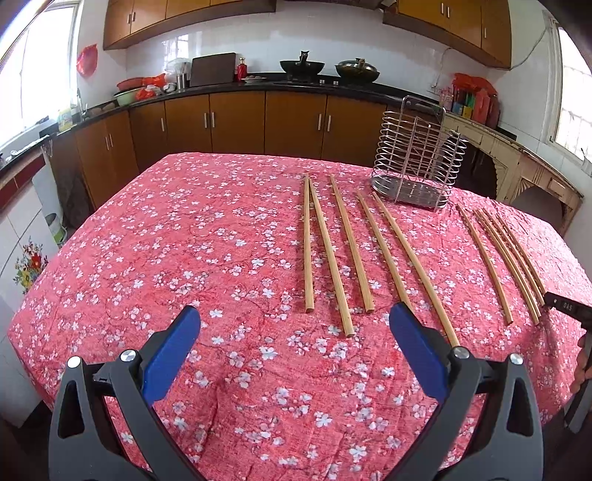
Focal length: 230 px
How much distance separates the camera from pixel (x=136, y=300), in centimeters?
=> 16.2cm
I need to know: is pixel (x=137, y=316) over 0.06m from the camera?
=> yes
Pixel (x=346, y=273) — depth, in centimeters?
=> 21.0cm
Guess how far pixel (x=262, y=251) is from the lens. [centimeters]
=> 22.6cm
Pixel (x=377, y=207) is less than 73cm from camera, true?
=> yes
